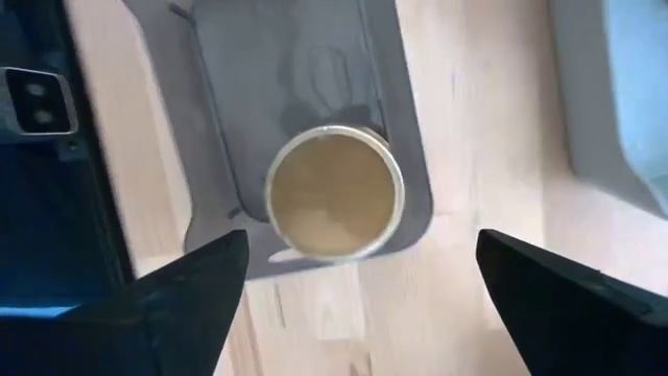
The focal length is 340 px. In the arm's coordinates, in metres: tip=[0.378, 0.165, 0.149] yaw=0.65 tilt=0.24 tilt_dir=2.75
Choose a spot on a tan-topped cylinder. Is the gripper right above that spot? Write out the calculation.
Tan-topped cylinder: pixel (334, 192)
Spot straight below the gripper: (368, 221)
Gap right in the picture ≈ -0.015 m
Gap up in the picture ≈ 0.012 m
Picture right, in the arm's axes = (cos(yaw), sin(yaw)) = (cos(0.65), sin(0.65)) = (0.796, 0.605)
Picture up, in the arm's axes = (-sin(yaw), cos(yaw)) = (-0.605, 0.796)
Move = gap right * picture right + gap up * picture up = -0.015 * (0.796, 0.605) + 0.012 * (-0.605, 0.796) = (-0.019, 0.000) m
New position = tip + move = (0.378, 0.165) + (-0.019, 0.000) = (0.359, 0.165) m
Distance to move = sqrt((-0.019)^2 + 0.000^2) = 0.019 m
Lined up (within 0.02 m)? 0.019 < 0.02, so yes
